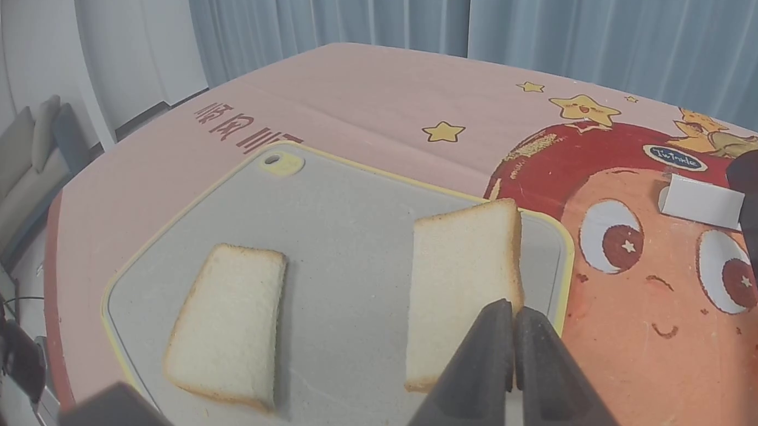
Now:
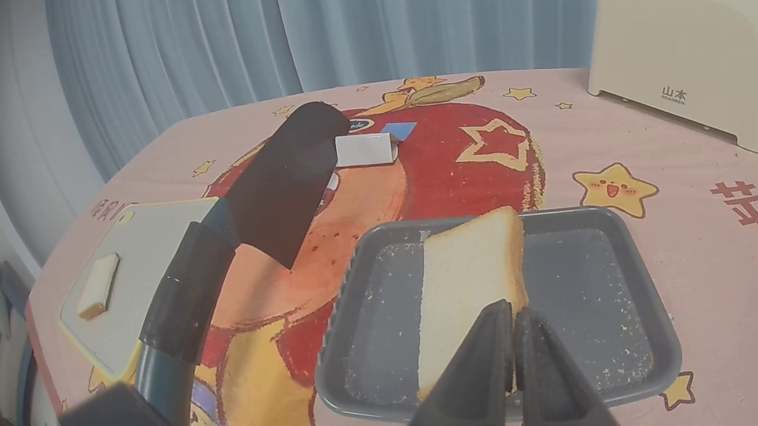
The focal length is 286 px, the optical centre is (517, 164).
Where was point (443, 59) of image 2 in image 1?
[624, 74]
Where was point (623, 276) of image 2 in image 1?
out of view
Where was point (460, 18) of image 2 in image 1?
[664, 41]
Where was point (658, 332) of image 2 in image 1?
out of view
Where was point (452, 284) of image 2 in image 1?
moved
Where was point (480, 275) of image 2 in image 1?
moved
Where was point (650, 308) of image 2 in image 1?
out of view
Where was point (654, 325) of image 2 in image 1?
out of view
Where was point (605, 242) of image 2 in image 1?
out of view
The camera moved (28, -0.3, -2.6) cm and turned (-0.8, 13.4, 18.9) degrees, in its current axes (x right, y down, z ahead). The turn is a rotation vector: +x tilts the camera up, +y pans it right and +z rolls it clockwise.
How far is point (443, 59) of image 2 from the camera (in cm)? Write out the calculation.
Same point in image 1: (624, 74)
Lens distortion: too large to triangulate
Depth ≈ 87.7 cm
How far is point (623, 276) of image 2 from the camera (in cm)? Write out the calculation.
Same point in image 1: out of view, so can't triangulate
Depth ≈ 13.9 cm
